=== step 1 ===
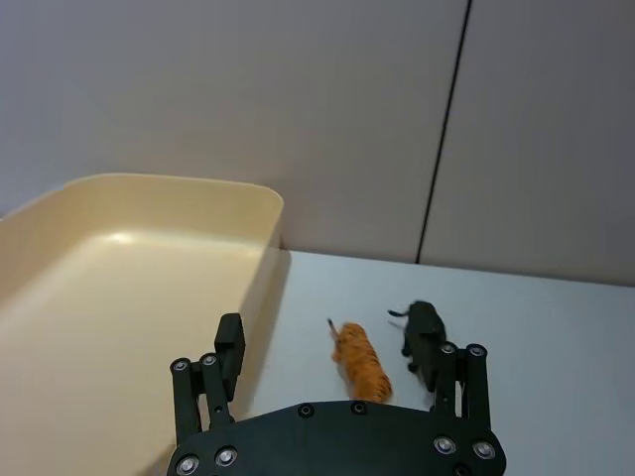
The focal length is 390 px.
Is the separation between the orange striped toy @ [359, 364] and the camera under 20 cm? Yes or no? no
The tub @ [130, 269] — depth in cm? roughly 43.3 cm
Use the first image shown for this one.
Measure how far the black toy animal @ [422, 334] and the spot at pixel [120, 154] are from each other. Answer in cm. roughly 42.9 cm
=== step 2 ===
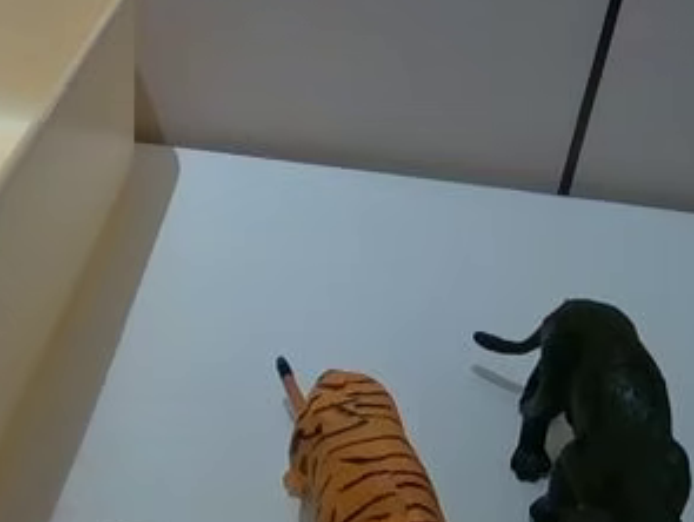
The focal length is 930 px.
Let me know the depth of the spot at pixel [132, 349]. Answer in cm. roughly 27.4 cm
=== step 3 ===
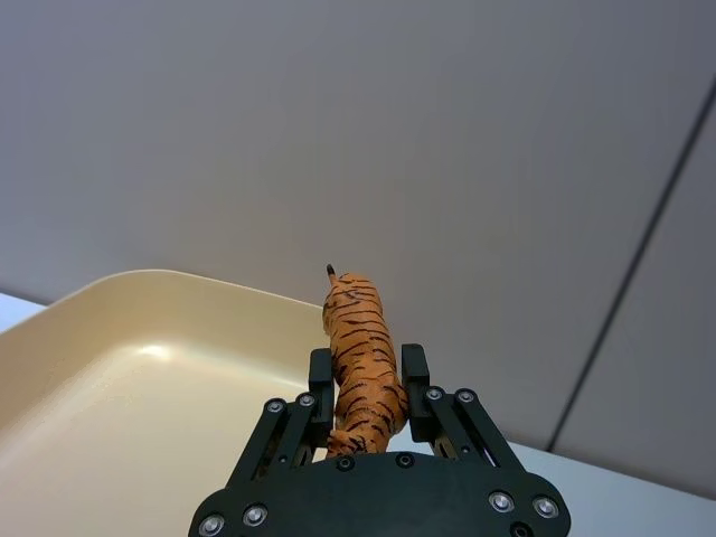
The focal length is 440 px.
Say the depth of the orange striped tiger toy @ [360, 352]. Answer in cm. roughly 16.6 cm
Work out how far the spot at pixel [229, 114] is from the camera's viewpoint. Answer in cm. roughly 33.1 cm
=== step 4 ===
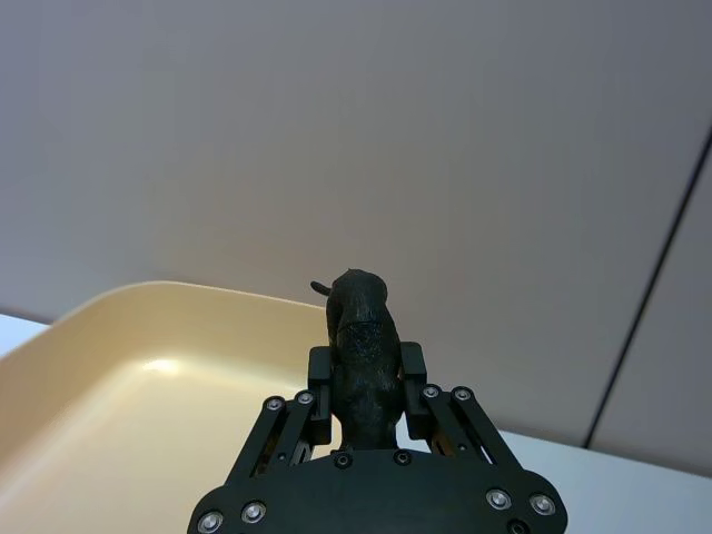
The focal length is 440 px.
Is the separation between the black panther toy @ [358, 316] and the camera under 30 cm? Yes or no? yes
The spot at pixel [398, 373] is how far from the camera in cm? roughly 16.3 cm
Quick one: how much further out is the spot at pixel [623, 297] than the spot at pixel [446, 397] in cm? roughly 14.9 cm
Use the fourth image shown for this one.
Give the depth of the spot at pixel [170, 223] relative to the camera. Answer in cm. roughly 36.0 cm
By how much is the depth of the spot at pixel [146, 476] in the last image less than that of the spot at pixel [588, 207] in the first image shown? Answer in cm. 14.1 cm
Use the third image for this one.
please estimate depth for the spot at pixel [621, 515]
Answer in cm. roughly 33.5 cm
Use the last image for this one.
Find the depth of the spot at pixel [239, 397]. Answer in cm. roughly 36.3 cm
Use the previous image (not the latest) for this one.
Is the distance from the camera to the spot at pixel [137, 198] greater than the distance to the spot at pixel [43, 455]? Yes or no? yes
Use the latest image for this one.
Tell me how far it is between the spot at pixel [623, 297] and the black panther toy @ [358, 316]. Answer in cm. roughly 22.4 cm
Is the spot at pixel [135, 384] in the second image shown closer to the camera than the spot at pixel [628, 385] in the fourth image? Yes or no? yes
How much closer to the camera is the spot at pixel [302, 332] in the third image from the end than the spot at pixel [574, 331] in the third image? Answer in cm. 5.4 cm
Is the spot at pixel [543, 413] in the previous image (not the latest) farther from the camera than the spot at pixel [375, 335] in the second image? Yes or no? yes
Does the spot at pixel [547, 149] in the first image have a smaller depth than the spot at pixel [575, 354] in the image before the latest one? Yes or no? no
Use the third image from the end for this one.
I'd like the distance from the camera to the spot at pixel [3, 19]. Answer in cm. roughly 34.9 cm
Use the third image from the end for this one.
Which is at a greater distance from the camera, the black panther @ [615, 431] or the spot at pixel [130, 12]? the spot at pixel [130, 12]
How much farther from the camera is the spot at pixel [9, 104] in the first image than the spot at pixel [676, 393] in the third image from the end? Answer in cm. 14.9 cm
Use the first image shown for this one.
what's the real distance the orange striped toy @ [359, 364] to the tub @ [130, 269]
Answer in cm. roughly 29.3 cm
